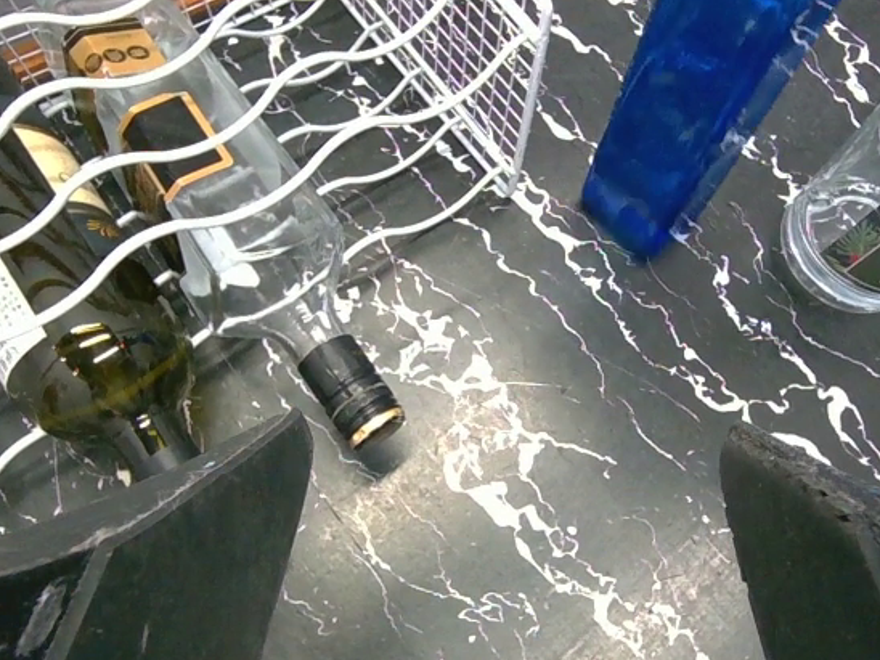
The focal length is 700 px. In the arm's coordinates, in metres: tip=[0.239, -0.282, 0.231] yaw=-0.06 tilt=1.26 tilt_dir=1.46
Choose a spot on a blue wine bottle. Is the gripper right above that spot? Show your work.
Blue wine bottle: at (744, 8)
Going straight down, the gripper lands at: (448, 543)
Offset right in the picture: about 0.098 m
Offset up in the picture: about 0.187 m
Picture right, in the arm's axes = (cos(yaw), sin(yaw)) = (cos(-0.06), sin(-0.06)) = (0.998, -0.060)
Picture up, in the arm's axes = (-sin(yaw), cos(yaw)) = (0.060, 0.998)
Move = offset right * picture right + offset up * picture up = 0.098 * (0.998, -0.060) + 0.187 * (0.060, 0.998) = (0.109, 0.181) m
Target = tip + move = (0.239, -0.282) + (0.109, 0.181) = (0.348, -0.101) m
Length of the move = sqrt(0.109^2 + 0.181^2) = 0.211 m
Lined up (within 0.02 m)? 0.211 >= 0.02, so no
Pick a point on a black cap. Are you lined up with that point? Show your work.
Black cap: at (355, 397)
Going straight down, the gripper lands at: (448, 543)
Offset right in the picture: about -0.046 m
Offset up in the picture: about 0.054 m
Picture right, in the arm's axes = (cos(yaw), sin(yaw)) = (cos(-0.06), sin(-0.06)) = (0.998, -0.060)
Picture up, in the arm's axes = (-sin(yaw), cos(yaw)) = (0.060, 0.998)
Move = offset right * picture right + offset up * picture up = -0.046 * (0.998, -0.060) + 0.054 * (0.060, 0.998) = (-0.043, 0.057) m
Target = tip + move = (0.239, -0.282) + (-0.043, 0.057) = (0.196, -0.225) m
Length of the move = sqrt((-0.043)^2 + 0.057^2) = 0.071 m
Lined up (within 0.02 m)? 0.071 >= 0.02, so no
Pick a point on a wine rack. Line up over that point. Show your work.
Wine rack: at (479, 84)
Going straight down, the gripper lands at: (448, 543)
Offset right in the picture: about -0.001 m
Offset up in the picture: about 0.188 m
Picture right, in the arm's axes = (cos(yaw), sin(yaw)) = (cos(-0.06), sin(-0.06)) = (0.998, -0.060)
Picture up, in the arm's axes = (-sin(yaw), cos(yaw)) = (0.060, 0.998)
Move = offset right * picture right + offset up * picture up = -0.001 * (0.998, -0.060) + 0.188 * (0.060, 0.998) = (0.010, 0.188) m
Target = tip + move = (0.239, -0.282) + (0.010, 0.188) = (0.249, -0.094) m
Length of the move = sqrt(0.010^2 + 0.188^2) = 0.188 m
Already lined up (within 0.02 m)? 0.188 >= 0.02, so no
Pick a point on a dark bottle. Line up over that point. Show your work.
Dark bottle: at (95, 373)
Going straight down, the gripper lands at: (448, 543)
Offset right in the picture: about -0.155 m
Offset up in the picture: about 0.059 m
Picture right, in the arm's axes = (cos(yaw), sin(yaw)) = (cos(-0.06), sin(-0.06)) = (0.998, -0.060)
Picture up, in the arm's axes = (-sin(yaw), cos(yaw)) = (0.060, 0.998)
Move = offset right * picture right + offset up * picture up = -0.155 * (0.998, -0.060) + 0.059 * (0.060, 0.998) = (-0.151, 0.068) m
Target = tip + move = (0.239, -0.282) + (-0.151, 0.068) = (0.088, -0.214) m
Length of the move = sqrt((-0.151)^2 + 0.068^2) = 0.166 m
Already lined up (within 0.02 m)? 0.166 >= 0.02, so no
